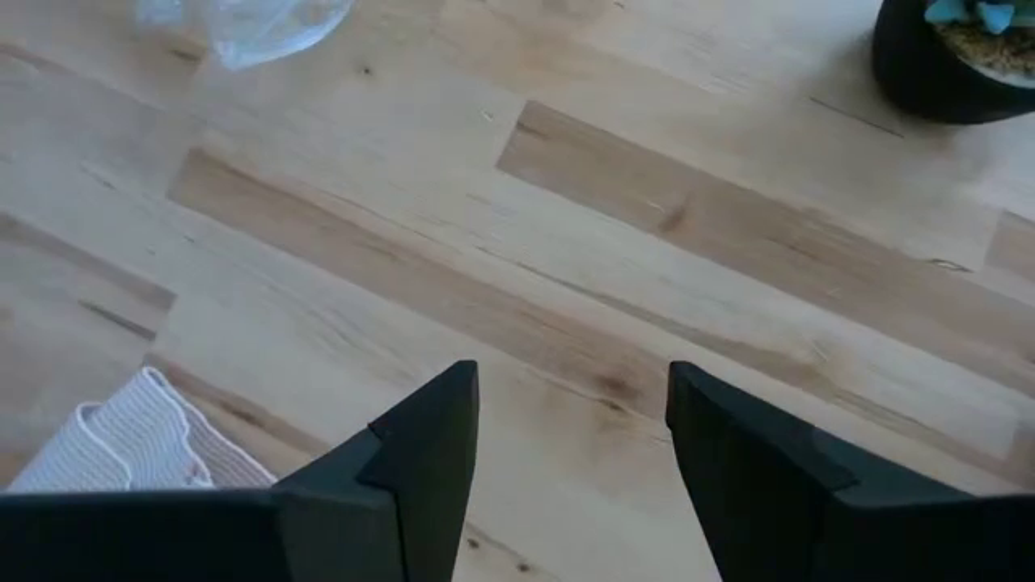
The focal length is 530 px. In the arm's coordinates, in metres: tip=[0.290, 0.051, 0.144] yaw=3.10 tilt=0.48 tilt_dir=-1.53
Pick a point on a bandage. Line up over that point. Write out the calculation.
Bandage: pixel (131, 445)
Going straight down, the gripper lands at: (558, 366)
Gap right in the picture ≈ -0.218 m
Gap up in the picture ≈ -0.041 m
Picture right, in the arm's axes = (cos(yaw), sin(yaw)) = (cos(3.10), sin(3.10)) = (-0.999, 0.042)
Picture up, in the arm's axes = (-sin(yaw), cos(yaw)) = (-0.042, -0.999)
Move = gap right × picture right + gap up × picture up = -0.218 × (-0.999, 0.042) + (-0.041) × (-0.042, -0.999) = (0.220, 0.032) m
Target = tip + move = (0.290, 0.051) + (0.220, 0.032) = (0.510, 0.083) m
Distance to move = √(0.220² + 0.032²) = 0.222 m
Lined up before moving (within 0.02 m)? 0.222 ≥ 0.02, so no
